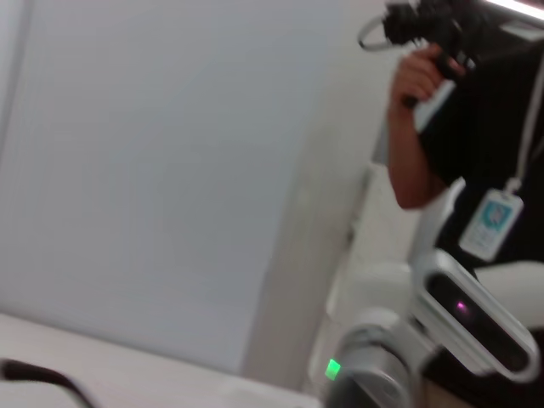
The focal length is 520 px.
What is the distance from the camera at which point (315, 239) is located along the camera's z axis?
5.080ft

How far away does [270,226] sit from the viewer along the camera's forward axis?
27.42 inches

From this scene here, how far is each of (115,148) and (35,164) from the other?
0.338ft

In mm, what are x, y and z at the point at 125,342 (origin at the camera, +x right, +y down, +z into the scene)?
(-193, 188, 714)

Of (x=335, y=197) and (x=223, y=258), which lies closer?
(x=223, y=258)

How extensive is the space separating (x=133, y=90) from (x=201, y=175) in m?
0.137

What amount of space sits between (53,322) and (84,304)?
4.8 centimetres

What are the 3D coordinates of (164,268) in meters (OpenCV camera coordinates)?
(-0.137, 0.084, 0.700)

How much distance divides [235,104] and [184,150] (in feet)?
0.293

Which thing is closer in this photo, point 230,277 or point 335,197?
point 230,277

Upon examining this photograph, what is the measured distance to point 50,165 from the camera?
0.671 meters

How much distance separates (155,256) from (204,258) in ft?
0.212

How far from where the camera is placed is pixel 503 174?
694 mm

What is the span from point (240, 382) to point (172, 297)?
14.8 centimetres

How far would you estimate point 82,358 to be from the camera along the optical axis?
64.7 centimetres

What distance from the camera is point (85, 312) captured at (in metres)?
0.706

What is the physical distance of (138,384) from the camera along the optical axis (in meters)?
0.626

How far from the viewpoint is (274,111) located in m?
0.672

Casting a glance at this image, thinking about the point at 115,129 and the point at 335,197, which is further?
the point at 335,197

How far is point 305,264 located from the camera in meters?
1.557

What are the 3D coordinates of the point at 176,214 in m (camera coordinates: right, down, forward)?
(-0.120, 0.011, 0.689)
